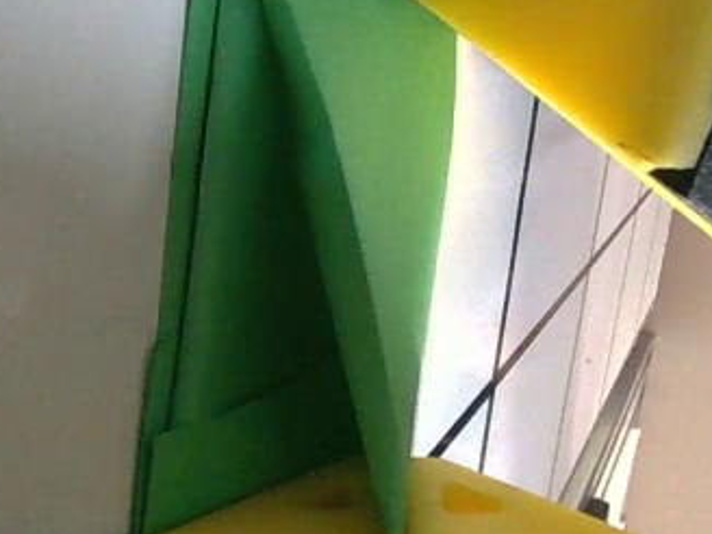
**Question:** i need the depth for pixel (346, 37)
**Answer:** around 83 mm

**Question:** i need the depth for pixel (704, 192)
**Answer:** around 82 mm

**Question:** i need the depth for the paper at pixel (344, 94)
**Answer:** around 84 mm

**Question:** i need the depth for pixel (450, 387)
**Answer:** around 157 mm

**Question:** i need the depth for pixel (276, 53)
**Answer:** around 75 mm

